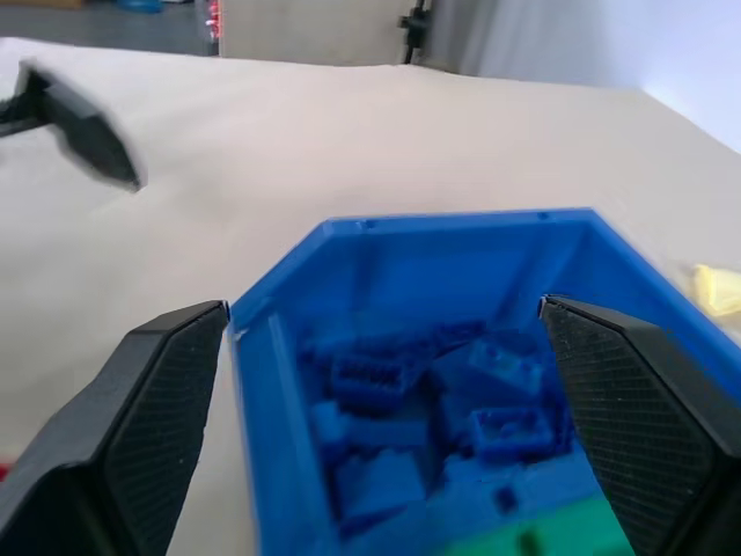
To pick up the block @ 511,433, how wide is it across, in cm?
2.1

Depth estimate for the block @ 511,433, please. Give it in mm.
195

